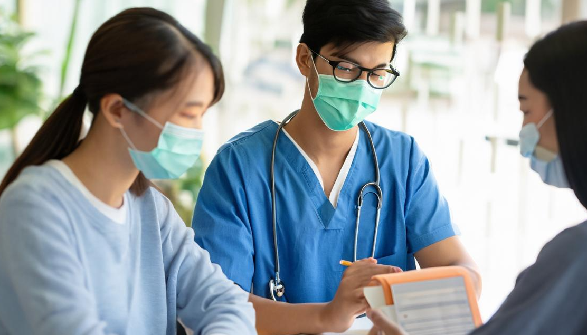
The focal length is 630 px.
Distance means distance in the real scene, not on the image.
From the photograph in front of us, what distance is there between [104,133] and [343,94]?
68 cm

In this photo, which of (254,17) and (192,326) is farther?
(254,17)

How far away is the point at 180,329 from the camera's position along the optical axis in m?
1.43

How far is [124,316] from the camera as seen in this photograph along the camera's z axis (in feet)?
3.87

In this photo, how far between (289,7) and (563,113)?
3.16 metres

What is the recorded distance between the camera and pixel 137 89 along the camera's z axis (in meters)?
1.11

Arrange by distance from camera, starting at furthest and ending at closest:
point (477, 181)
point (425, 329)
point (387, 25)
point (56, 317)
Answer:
point (477, 181), point (387, 25), point (425, 329), point (56, 317)

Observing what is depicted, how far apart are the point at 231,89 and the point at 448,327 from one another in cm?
286

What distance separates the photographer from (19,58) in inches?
135

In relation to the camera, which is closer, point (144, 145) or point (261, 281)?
point (144, 145)

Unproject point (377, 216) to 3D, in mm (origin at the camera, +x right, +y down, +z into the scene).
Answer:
(225, 132, 1703)

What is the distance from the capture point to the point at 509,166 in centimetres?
341

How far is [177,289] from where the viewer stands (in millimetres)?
1352

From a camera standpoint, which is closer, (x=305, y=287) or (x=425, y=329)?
(x=425, y=329)

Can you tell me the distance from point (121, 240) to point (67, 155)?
189 millimetres

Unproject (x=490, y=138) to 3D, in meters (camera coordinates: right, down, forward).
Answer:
(1.01, -0.15, 3.25)

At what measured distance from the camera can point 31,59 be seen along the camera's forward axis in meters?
3.52

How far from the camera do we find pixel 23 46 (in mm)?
3543

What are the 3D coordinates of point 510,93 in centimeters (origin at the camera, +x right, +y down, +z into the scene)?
(111, -38, 325)

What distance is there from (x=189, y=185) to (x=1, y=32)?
4.35 feet

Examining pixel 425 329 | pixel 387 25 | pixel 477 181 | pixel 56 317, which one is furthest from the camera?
pixel 477 181

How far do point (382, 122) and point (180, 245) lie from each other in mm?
2688

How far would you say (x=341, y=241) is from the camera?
1.69 m
